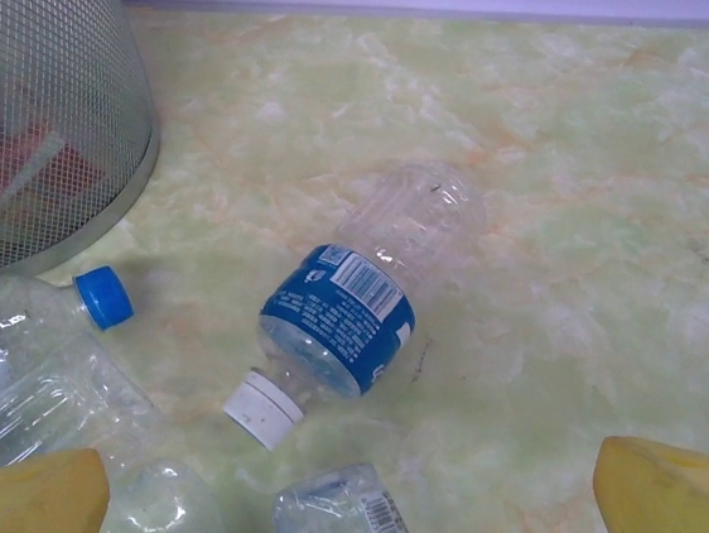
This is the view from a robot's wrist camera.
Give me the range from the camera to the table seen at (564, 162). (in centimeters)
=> It's roughly 34.1 cm from the lens.
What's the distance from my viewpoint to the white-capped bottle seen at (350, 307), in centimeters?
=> I'd estimate 21.1 cm.
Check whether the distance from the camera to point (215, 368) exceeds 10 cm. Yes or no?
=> yes
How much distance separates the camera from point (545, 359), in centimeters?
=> About 26.9 cm.
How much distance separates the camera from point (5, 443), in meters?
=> That's 0.182 m.
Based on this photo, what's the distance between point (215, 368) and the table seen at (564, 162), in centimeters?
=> Somewhere around 26.5 cm.
